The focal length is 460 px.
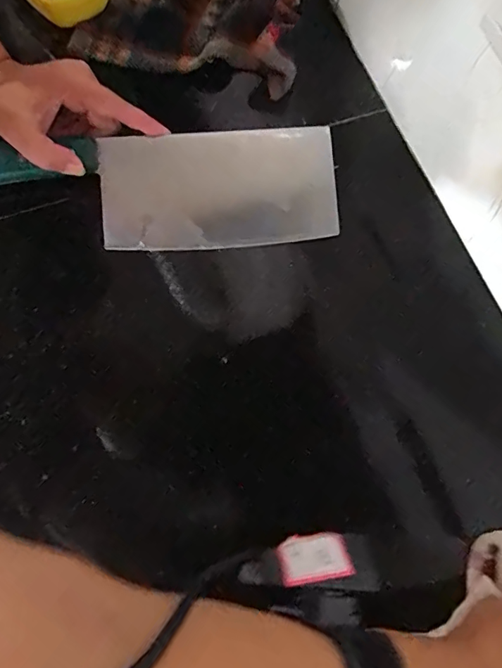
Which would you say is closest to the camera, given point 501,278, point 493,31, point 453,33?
point 493,31

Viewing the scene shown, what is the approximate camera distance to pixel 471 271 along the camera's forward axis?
37.7 centimetres

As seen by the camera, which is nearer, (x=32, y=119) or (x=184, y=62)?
(x=32, y=119)

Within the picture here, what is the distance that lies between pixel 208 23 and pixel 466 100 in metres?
0.254

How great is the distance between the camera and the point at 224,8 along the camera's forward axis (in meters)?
0.412

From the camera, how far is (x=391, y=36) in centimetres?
36.7

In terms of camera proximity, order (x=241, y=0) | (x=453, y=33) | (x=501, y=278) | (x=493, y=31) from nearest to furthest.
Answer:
(x=493, y=31) < (x=453, y=33) < (x=501, y=278) < (x=241, y=0)

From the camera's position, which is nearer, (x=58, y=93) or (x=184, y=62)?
(x=58, y=93)

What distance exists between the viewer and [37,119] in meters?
0.327

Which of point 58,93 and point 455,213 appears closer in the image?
point 58,93

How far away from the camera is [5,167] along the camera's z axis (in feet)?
1.127

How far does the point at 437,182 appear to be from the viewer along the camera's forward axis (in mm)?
381

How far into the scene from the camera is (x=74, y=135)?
0.355 metres

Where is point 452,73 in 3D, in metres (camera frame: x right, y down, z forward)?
(0.147, -0.191, 0.318)

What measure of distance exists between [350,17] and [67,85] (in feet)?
0.889

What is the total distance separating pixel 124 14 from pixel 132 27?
1.9 cm

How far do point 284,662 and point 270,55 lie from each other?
1.367ft

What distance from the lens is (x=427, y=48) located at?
33.2cm

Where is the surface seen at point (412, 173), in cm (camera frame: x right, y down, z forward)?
(14.5, -14.6, 39.9)

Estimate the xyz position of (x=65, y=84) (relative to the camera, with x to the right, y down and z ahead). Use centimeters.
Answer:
(-14.0, -18.9, 32.6)

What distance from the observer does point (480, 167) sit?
0.333 metres

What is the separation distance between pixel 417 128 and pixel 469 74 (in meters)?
0.075

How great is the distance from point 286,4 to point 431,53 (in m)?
0.134
